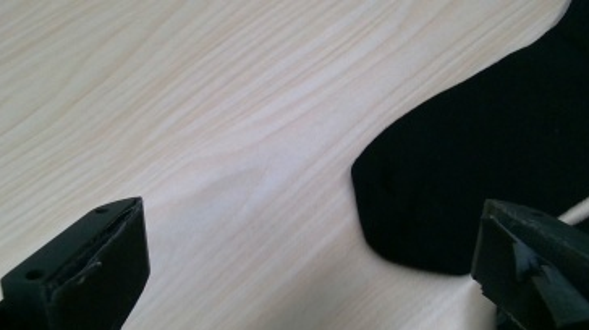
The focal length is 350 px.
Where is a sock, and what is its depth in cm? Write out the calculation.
Location: (513, 139)
Opposite edges: (466, 81), (556, 214)
Apparent size = sqrt((556 - 466)^2 + (214 - 81)^2) = 161 px
True size: about 8.0 cm
Distance = focal length * true size / apparent size = 350 * 8.0 / 161 = 17.4 cm
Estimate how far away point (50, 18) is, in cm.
23.1
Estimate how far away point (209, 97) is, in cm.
20.0
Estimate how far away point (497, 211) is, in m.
0.083
